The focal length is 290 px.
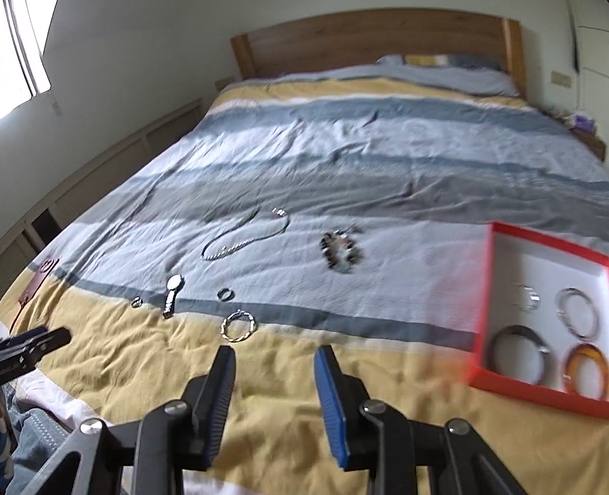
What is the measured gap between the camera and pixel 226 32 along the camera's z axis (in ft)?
5.071

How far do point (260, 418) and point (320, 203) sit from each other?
1.153ft

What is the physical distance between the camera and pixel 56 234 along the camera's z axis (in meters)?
1.050

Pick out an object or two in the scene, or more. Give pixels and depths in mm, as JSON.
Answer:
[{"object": "red tray", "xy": [497, 262], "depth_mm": 305}]

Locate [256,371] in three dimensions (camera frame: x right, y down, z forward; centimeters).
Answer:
(-4.5, 12.0, 25.9)

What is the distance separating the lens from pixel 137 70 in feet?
4.460

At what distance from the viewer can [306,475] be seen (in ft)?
0.576

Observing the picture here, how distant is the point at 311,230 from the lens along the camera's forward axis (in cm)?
42.6

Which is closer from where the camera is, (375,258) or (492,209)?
(375,258)

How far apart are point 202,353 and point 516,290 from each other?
371 millimetres

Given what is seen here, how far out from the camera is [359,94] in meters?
1.162

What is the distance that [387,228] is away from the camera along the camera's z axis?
402mm

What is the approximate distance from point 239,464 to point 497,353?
0.263m

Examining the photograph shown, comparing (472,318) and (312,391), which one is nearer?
(312,391)

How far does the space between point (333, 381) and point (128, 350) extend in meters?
0.326

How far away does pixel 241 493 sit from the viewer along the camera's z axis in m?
0.164

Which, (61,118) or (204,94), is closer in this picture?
(61,118)

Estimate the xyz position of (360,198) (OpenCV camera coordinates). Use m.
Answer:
(0.095, -0.083, 0.473)
